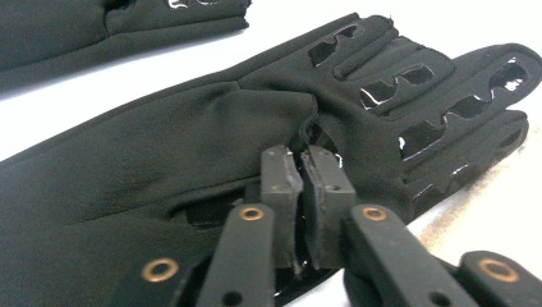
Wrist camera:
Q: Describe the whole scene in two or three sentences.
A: A black fabric glove with shiny grip patches on its fingers lies on a bright, pale surface. A dark two-jawed gripper with brass-coloured fittings reaches in from the bottom of the view and is at the glove's fabric. Part of another black item with similar stitching is visible at the top left.
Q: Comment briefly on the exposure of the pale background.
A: Very bright, largely washed out
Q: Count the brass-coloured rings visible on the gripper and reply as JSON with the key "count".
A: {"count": 4}
Q: Let me know whether the black glove @ [192, 140] is farther from the camera than 0.2 m. (Y/N)
A: N
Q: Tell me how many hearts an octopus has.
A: An octopus has three hearts.
